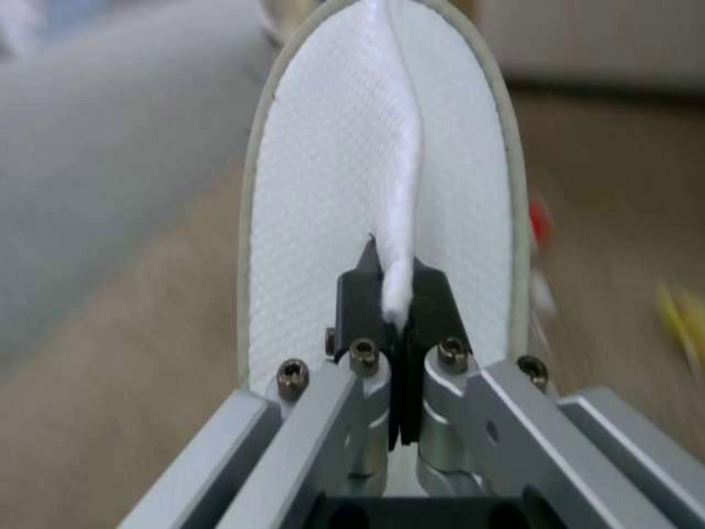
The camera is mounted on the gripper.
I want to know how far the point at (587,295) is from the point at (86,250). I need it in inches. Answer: About 45.1 inches.
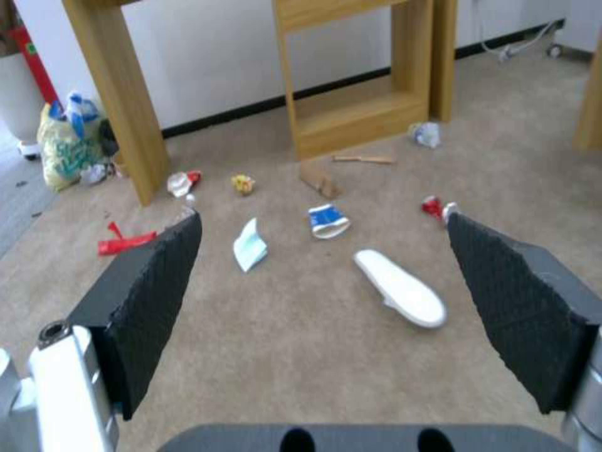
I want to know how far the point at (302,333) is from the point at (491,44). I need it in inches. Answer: About 75.8 inches.
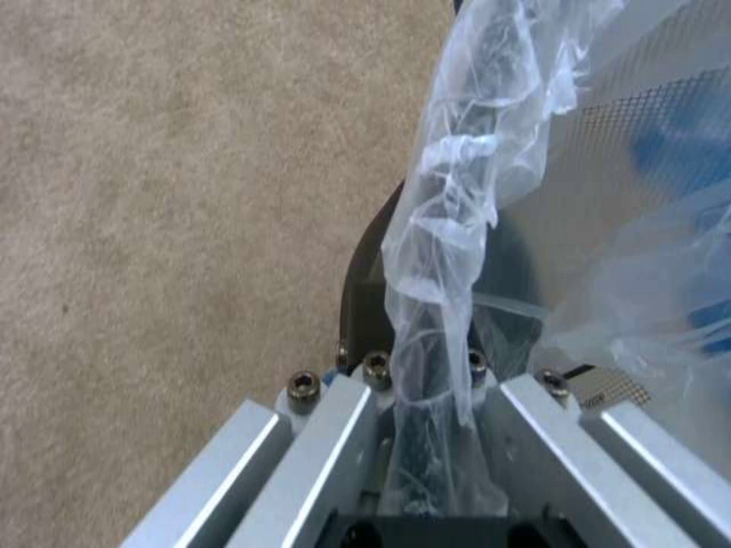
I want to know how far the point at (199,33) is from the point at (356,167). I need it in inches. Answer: About 9.4 inches.
